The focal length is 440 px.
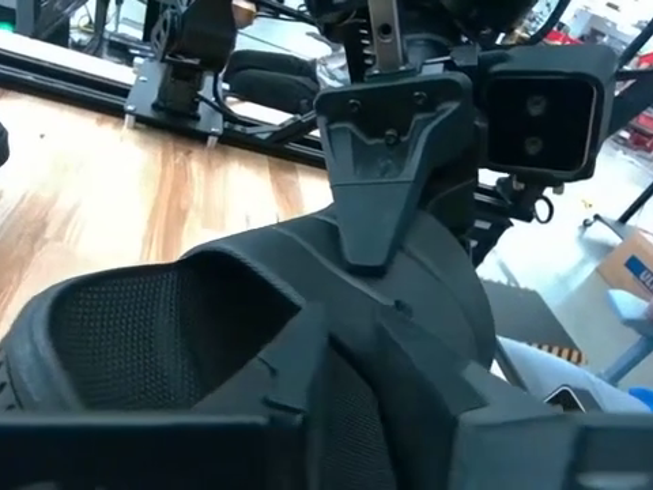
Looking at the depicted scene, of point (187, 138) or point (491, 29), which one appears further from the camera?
point (187, 138)

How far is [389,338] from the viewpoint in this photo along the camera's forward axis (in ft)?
0.276

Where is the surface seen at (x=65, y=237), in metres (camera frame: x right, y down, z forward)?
(-0.231, -0.007, 0.382)

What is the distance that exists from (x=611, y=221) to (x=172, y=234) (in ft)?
13.230

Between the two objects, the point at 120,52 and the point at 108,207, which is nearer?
the point at 108,207

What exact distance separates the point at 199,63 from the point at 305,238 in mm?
504

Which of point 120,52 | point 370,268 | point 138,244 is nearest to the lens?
point 370,268

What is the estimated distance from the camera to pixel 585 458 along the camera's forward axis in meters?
0.036

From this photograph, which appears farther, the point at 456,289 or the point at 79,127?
the point at 79,127

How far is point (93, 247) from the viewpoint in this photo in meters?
0.386

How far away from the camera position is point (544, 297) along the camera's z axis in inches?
99.95

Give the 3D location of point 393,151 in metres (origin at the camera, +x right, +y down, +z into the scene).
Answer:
(0.026, -0.036, 0.172)

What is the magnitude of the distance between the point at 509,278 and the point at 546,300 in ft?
0.777

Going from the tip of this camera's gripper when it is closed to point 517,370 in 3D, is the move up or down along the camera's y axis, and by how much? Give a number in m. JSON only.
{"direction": "down", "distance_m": 0.115}

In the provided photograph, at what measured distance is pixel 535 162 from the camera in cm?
20.1

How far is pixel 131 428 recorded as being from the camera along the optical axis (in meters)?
0.034

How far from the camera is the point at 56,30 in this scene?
1.826 metres

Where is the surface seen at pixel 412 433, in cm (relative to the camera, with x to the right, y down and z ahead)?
(1.4, 3.1, 7.2)

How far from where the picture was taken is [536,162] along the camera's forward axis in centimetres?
20.1

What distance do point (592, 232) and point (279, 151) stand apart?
12.229ft

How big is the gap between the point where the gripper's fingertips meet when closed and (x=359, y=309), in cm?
1.3

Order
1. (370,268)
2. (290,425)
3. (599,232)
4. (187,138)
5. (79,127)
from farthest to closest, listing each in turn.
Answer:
(599,232), (187,138), (79,127), (370,268), (290,425)

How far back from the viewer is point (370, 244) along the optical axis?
140mm

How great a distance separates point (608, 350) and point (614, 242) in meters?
1.516

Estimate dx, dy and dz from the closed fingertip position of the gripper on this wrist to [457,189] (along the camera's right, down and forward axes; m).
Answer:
(0.048, -0.044, 0.080)

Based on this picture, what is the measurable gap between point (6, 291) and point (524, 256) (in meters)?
2.950

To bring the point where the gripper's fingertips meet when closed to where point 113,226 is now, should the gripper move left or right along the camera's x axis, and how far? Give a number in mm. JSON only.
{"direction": "left", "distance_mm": 212}
